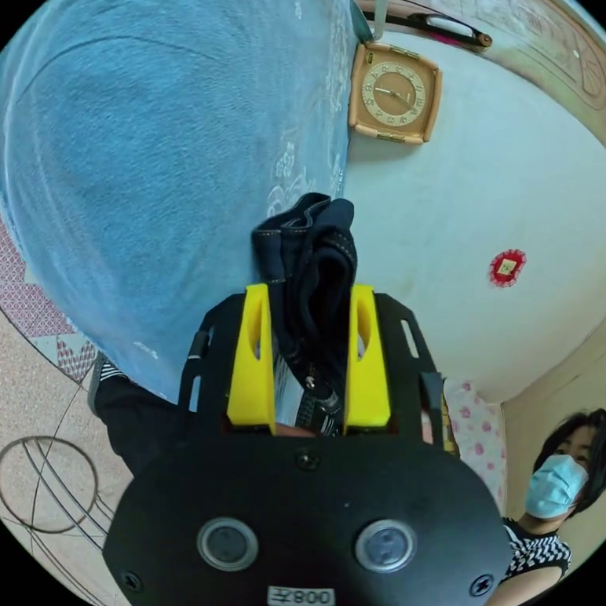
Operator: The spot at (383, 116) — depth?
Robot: Approximately 36.3 in.
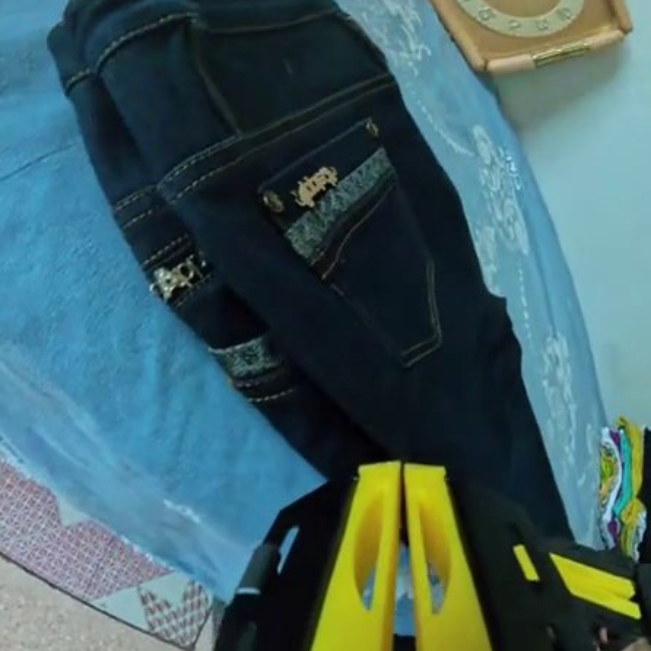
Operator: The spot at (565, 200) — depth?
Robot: Approximately 53.8 in.
